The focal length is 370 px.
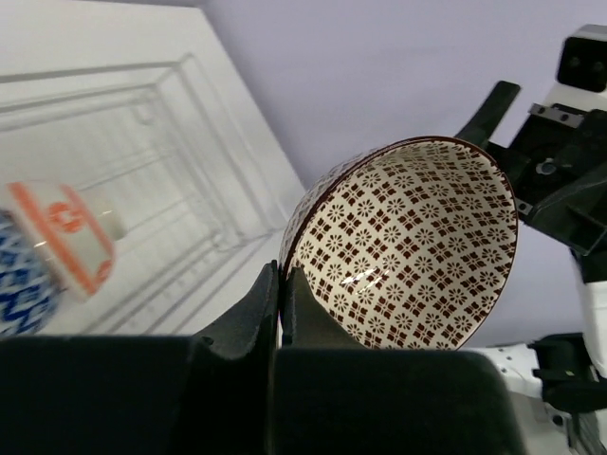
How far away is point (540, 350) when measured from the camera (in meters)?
0.548

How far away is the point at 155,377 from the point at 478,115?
1.193 feet

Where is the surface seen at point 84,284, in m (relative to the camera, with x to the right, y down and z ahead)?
(-0.172, 0.043, 0.291)

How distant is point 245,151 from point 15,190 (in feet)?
1.540

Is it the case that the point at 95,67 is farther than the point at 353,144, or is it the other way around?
the point at 353,144

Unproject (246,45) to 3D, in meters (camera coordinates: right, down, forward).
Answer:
(-0.119, -0.392, 0.781)

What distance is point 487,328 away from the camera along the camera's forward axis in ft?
2.633

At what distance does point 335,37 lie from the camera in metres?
0.713

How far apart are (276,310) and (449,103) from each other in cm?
71.1

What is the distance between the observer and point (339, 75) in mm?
743

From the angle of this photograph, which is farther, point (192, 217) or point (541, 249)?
point (541, 249)

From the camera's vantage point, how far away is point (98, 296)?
0.411 metres

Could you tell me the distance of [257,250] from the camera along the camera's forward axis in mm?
652

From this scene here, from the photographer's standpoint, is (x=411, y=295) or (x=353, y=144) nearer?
(x=411, y=295)

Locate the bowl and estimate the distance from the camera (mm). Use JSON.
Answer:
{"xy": [408, 246], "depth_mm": 198}

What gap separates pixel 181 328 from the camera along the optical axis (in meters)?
0.483

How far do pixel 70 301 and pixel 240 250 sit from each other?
0.901ft

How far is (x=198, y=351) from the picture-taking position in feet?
0.129
